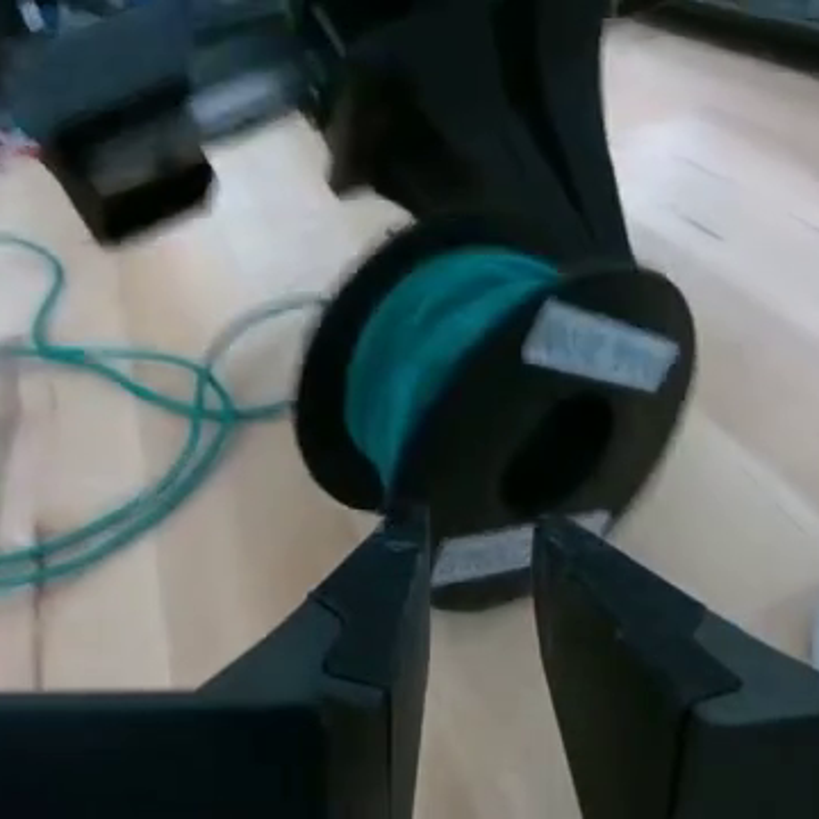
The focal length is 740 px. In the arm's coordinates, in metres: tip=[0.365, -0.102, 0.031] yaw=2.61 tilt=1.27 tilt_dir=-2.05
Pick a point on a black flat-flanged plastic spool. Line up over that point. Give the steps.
Black flat-flanged plastic spool: at (494, 410)
Spot straight below the gripper: (507, 677)
Gap right in the picture ~ 0.004 m
Gap up in the picture ~ 0.017 m
Picture right, in the arm's axes = (cos(yaw), sin(yaw)) = (cos(2.61), sin(2.61)) = (-0.862, 0.507)
Picture up, in the arm's axes = (-sin(yaw), cos(yaw)) = (-0.507, -0.862)
Move = gap right * picture right + gap up * picture up = 0.004 * (-0.862, 0.507) + 0.017 * (-0.507, -0.862) = (-0.012, -0.013) m
New position = tip + move = (0.365, -0.102) + (-0.012, -0.013) = (0.353, -0.115) m
Distance to move = sqrt((-0.012)**2 + (-0.013)**2) = 0.018 m
Lined up before the move (within 0.02 m)? 0.018 < 0.02, so yes
